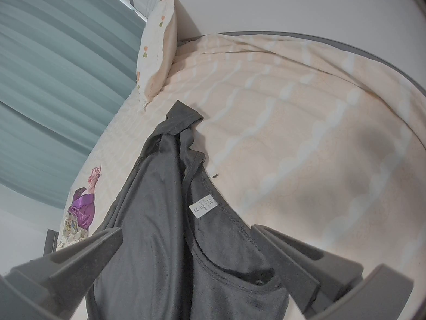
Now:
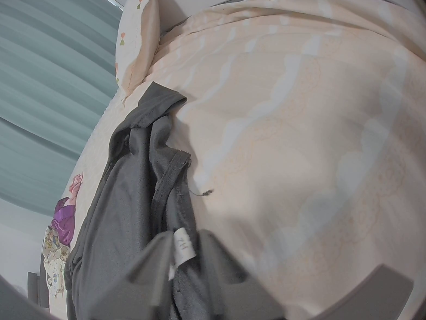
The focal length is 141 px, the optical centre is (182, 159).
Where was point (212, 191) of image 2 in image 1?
[218, 175]
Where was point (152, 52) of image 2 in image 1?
[170, 63]
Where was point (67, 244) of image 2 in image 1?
[85, 228]
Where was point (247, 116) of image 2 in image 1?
[239, 135]
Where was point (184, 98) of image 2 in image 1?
[202, 117]
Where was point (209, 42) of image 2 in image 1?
[220, 69]
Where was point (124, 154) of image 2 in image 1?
[153, 152]
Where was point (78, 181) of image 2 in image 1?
[97, 173]
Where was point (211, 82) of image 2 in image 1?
[220, 107]
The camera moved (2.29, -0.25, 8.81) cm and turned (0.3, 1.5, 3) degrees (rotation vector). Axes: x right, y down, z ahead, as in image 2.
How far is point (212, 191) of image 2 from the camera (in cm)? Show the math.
In image 1: (218, 175)
Lens distortion: small
With the camera's turn undone = (218, 175) rotated by (-0.3, -1.5, -3) degrees = (215, 174)
Shift in y = 174 - 191 = -17 px
Pixels from centre = 174 - 159 = 15 px
Depth = (focal length × move down - pixels from centre × move ahead) / shift = (141 × (-0.25) - 15 × 8.81) / (-17) = (-35.25 - 132.15) / (-17) = -167.4 / (-17) = 9.8 cm
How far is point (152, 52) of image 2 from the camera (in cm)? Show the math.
In image 1: (170, 63)
Lens distortion: too large to triangulate
Depth ≈ 40.2 cm
